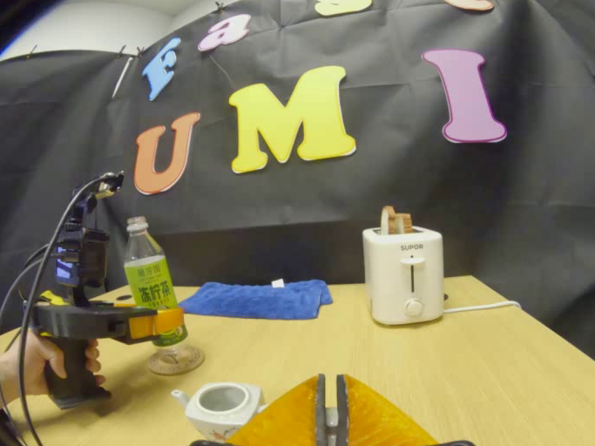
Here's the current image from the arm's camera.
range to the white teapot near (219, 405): 0.19 metres
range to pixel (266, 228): 0.78 metres
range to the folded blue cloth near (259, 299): 0.61 metres
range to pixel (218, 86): 0.88 metres
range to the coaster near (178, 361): 0.34 metres
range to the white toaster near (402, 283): 0.42 metres
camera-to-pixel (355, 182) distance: 0.69 metres
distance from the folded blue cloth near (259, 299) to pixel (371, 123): 0.55 metres
